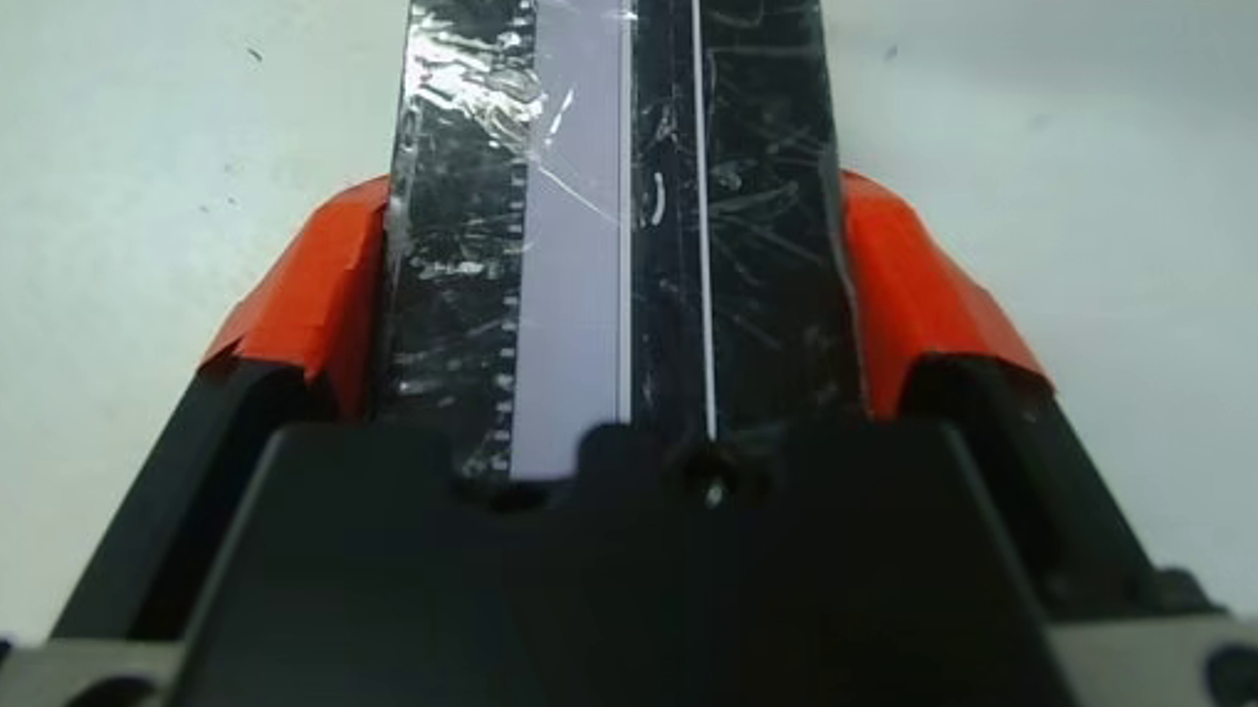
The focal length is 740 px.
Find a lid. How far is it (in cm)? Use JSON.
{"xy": [609, 137], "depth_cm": 10.7}
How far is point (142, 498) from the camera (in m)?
0.066
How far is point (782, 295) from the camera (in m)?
0.098
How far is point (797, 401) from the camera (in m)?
0.093
